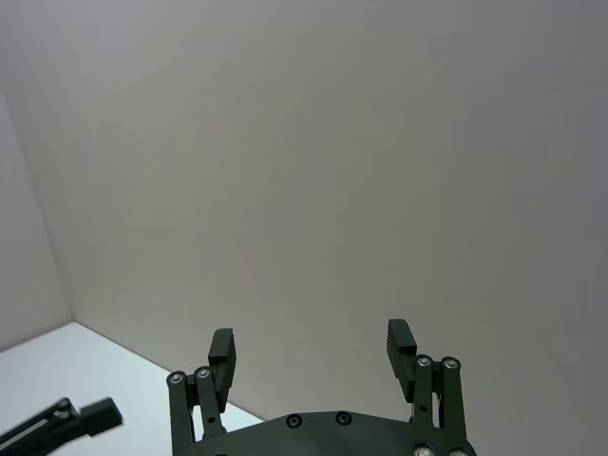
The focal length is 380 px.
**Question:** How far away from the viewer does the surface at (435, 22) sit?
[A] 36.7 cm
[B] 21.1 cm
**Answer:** [B] 21.1 cm

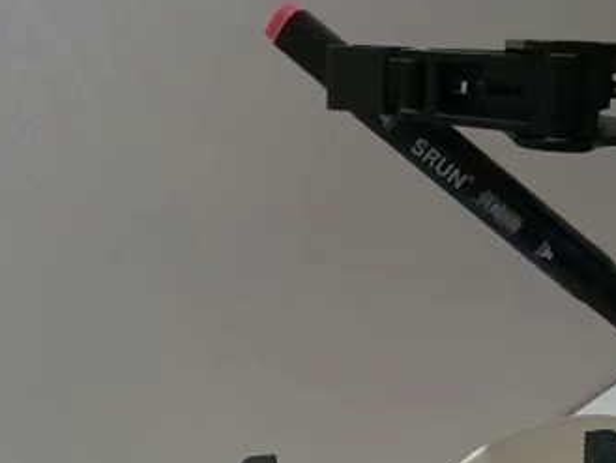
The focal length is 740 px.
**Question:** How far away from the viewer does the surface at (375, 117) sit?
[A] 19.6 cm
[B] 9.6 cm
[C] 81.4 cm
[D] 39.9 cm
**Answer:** [A] 19.6 cm

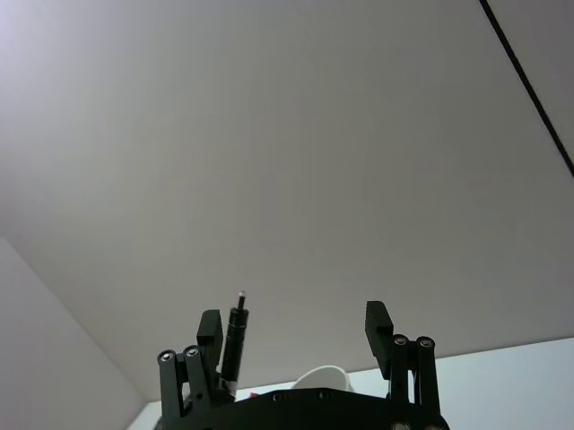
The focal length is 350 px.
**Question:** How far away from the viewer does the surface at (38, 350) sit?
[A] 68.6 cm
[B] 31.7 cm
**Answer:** [A] 68.6 cm

